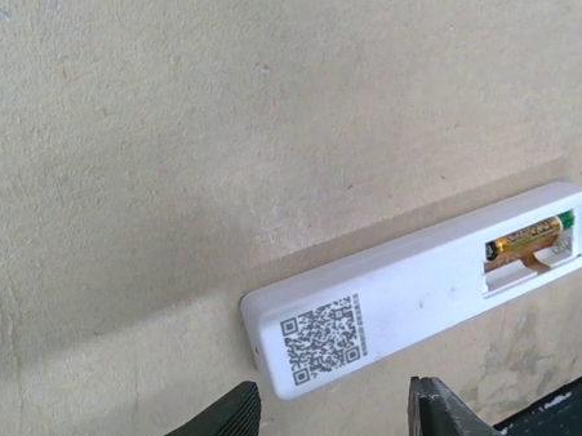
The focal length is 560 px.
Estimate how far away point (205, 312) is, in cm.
18.3
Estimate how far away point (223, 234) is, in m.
0.177
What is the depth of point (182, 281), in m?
0.176
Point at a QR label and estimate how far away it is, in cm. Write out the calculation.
Location: (323, 333)
Opposite edges: (287, 354), (362, 325)
Size in pixels = sqrt((362 - 287)^2 + (354 - 325)^2) = 80 px
Actual size ≈ 2.7 cm
Distance = focal length * actual size / size in pixels = 560 * 2.7 / 80 = 18.9 cm
